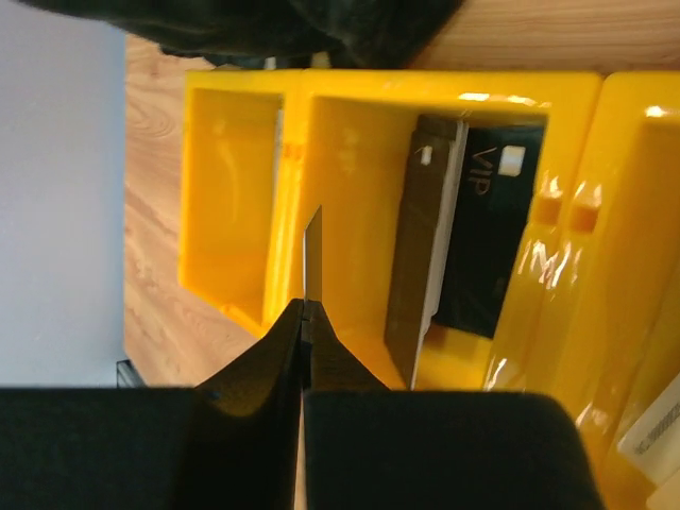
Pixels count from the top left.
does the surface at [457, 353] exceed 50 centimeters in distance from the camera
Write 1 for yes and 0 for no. 0
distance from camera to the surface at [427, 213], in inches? 8.1 inches.
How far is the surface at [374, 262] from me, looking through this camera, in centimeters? 24.2 centimeters.
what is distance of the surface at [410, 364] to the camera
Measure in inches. 8.7 inches.
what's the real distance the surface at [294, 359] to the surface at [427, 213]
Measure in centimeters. 12.7 centimeters.
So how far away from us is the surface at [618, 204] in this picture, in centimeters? 10.9 centimeters.
